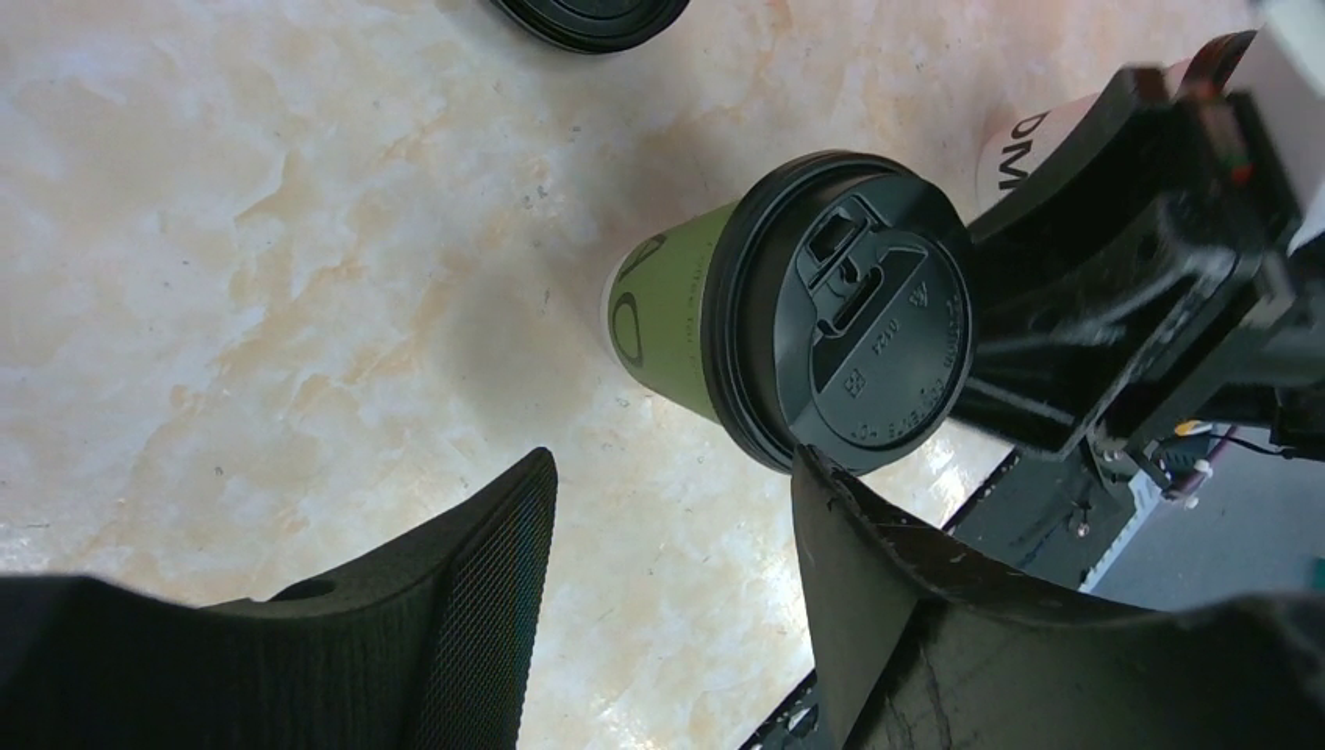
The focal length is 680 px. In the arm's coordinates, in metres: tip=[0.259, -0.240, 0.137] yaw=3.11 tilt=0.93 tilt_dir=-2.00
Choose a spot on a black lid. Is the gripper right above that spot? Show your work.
Black lid: pixel (835, 288)
Where the gripper would land: (523, 412)
Gap right in the picture ≈ 0.049 m
Gap up in the picture ≈ 0.041 m
Picture right, in the arm's axes = (cos(yaw), sin(yaw)) = (cos(3.11), sin(3.11)) = (-1.000, 0.032)
Picture up, in the arm's axes = (-sin(yaw), cos(yaw)) = (-0.032, -1.000)
Move = gap right × picture right + gap up × picture up = 0.049 × (-1.000, 0.032) + 0.041 × (-0.032, -1.000) = (-0.050, -0.039) m
Goal = tip + move = (0.259, -0.240) + (-0.050, -0.039) = (0.209, -0.279) m
Distance to move = √((-0.050)² + (-0.039)²) = 0.063 m
Lined up (within 0.02 m)? 0.063 ≥ 0.02, so no
